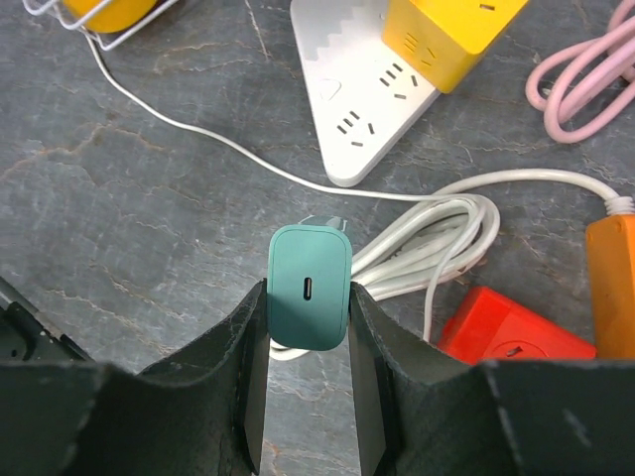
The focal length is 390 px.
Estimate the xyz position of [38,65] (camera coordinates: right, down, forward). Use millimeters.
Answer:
(-283, -177, 392)

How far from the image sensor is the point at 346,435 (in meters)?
0.27

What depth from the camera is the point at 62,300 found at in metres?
0.34

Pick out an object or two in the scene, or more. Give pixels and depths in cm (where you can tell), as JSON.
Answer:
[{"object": "coiled white cable", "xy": [427, 249]}, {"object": "white power strip", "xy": [362, 110], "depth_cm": 25.7}, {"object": "red block", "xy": [506, 338], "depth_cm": 19.4}, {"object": "orange strip", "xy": [610, 288], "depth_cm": 21.4}, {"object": "teal plug", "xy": [309, 283], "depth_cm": 13.0}]

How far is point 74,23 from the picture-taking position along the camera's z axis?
339 millimetres

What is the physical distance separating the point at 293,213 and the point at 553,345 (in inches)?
7.34

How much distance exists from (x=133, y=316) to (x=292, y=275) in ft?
0.81

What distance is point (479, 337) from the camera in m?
0.20

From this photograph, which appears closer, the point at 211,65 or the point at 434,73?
the point at 434,73

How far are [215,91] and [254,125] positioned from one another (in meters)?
0.05

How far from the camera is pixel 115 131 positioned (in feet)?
1.16

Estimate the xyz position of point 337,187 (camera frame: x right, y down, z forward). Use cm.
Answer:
(1.7, -3.8, 29.0)

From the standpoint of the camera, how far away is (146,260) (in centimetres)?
32.6

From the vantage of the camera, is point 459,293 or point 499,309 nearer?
point 499,309

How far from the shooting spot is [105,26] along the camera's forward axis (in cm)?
33.6

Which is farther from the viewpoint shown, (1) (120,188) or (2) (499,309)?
(1) (120,188)

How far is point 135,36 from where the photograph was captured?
36.3 cm

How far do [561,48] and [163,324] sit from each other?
35.7cm
